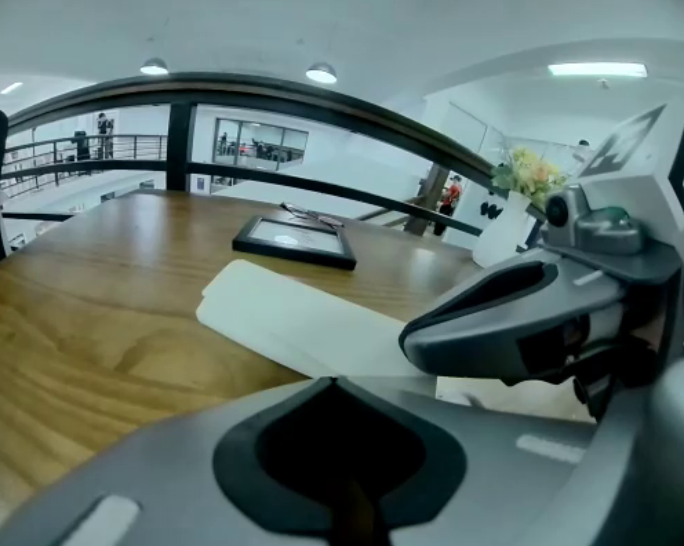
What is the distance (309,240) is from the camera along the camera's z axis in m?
0.286

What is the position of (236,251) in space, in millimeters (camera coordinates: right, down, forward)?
(-123, -26, 224)

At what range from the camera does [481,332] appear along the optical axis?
0.243 feet

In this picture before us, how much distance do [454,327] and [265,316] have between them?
117mm

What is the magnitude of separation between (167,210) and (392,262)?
385 millimetres

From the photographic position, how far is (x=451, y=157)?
1.745 ft

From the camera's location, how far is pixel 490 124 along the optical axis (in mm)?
2645

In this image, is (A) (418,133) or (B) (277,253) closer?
(B) (277,253)

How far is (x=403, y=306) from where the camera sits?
0.732 ft

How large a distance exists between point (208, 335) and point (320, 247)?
0.181 meters

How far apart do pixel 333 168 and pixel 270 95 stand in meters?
1.663

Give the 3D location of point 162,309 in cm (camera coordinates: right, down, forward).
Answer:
(-13.5, 2.7, 12.3)

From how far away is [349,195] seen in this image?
0.562 metres

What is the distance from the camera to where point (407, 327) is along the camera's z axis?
0.361ft

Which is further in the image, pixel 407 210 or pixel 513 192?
pixel 407 210

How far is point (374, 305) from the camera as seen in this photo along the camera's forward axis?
0.688 feet

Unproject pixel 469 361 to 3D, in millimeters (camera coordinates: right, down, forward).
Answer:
(56, 38, 79)

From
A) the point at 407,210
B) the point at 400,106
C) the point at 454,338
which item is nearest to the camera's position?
the point at 454,338

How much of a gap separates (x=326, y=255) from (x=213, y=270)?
127 mm

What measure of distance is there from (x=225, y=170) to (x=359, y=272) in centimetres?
45.5

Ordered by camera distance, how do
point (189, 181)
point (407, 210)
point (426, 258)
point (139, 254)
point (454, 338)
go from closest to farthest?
point (454, 338), point (139, 254), point (426, 258), point (189, 181), point (407, 210)

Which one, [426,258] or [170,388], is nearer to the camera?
[170,388]

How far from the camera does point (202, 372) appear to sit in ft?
0.321
